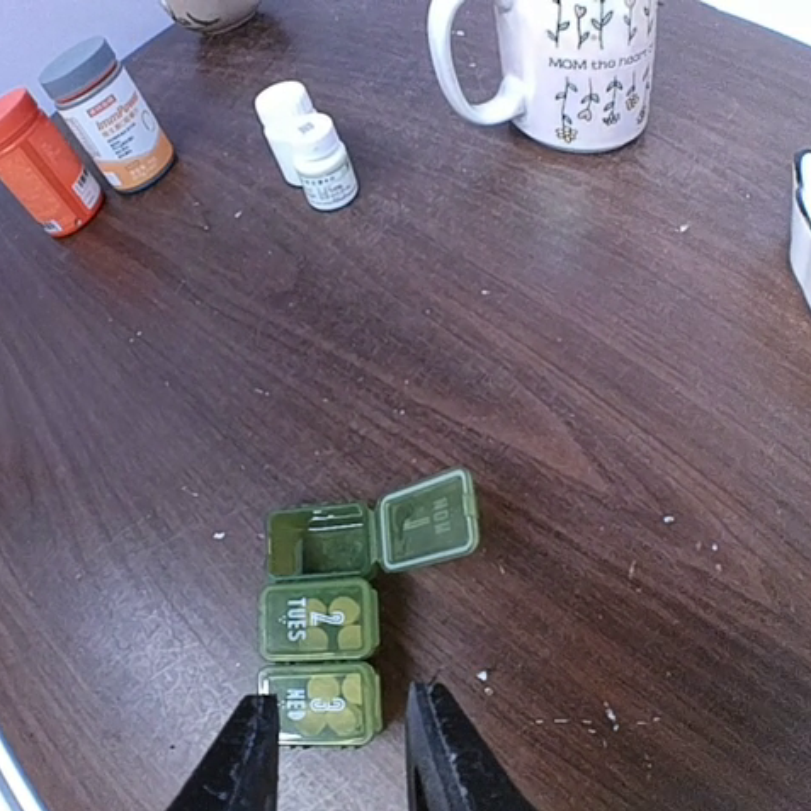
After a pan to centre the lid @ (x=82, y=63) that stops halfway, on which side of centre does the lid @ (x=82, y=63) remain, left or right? left
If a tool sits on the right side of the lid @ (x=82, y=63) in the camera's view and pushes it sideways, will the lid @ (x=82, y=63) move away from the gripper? yes
